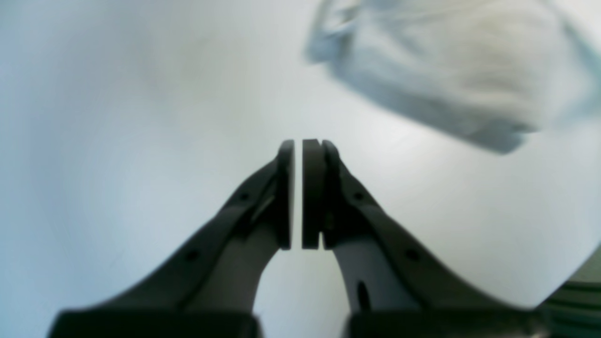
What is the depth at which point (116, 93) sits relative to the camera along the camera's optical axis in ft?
0.751

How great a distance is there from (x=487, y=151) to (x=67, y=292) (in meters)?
0.372

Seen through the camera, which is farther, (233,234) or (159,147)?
(159,147)

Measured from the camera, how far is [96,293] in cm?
19.3

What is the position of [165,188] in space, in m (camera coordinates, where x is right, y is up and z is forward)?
(-0.116, -0.014, 0.212)

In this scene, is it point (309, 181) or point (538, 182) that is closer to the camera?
point (309, 181)

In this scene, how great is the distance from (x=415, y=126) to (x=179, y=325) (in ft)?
0.801

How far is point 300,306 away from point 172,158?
0.161m

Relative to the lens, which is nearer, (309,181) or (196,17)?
(309,181)

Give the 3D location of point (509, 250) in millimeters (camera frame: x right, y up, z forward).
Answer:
(175, -67, 216)

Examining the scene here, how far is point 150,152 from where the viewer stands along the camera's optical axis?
21.7cm

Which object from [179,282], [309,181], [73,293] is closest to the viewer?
[179,282]

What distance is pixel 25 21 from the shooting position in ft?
0.795

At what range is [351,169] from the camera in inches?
8.92

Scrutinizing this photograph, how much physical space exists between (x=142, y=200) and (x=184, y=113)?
0.082 m

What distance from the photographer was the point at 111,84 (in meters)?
0.230

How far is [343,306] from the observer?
0.654ft

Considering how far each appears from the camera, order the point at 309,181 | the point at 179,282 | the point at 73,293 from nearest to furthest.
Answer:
the point at 179,282
the point at 309,181
the point at 73,293

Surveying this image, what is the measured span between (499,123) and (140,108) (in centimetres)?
33.3

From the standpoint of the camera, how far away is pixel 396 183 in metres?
0.226

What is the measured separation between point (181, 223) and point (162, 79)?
0.439ft

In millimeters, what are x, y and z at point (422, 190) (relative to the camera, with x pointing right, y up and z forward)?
(103, -16, 225)

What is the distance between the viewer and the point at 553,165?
23.7 cm
